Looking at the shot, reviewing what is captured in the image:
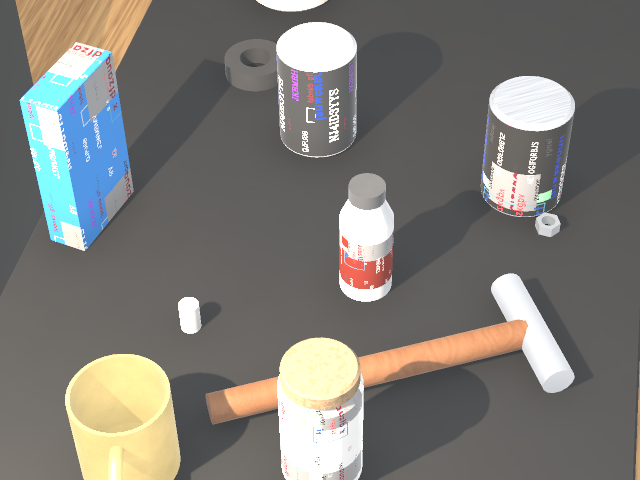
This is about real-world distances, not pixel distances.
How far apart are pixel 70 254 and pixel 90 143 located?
10.9 cm

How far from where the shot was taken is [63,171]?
3.578 feet

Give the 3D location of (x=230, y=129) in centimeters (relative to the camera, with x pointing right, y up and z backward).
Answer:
(-8.8, 10.8, -127.2)

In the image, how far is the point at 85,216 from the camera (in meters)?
1.136

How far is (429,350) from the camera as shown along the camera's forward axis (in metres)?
1.036

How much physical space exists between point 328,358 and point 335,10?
1.986 feet

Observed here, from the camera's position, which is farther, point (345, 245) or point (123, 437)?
point (345, 245)

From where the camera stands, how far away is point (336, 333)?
1.083 metres

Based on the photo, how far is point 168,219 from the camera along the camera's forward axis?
1.183 meters

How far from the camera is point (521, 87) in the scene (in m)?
1.137

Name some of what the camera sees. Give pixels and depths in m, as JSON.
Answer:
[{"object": "nut", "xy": [546, 228], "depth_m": 1.155}, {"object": "bottle", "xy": [366, 240], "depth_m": 1.056}]

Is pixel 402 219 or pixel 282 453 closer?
pixel 282 453

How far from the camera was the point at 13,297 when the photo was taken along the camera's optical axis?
1.117m

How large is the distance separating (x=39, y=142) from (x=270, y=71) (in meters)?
0.305

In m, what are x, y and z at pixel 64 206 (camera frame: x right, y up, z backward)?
(-0.221, 0.029, -1.123)

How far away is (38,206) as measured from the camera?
215.0 centimetres

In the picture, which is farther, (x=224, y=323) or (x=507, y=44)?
(x=507, y=44)

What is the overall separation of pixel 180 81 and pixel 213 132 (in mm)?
90
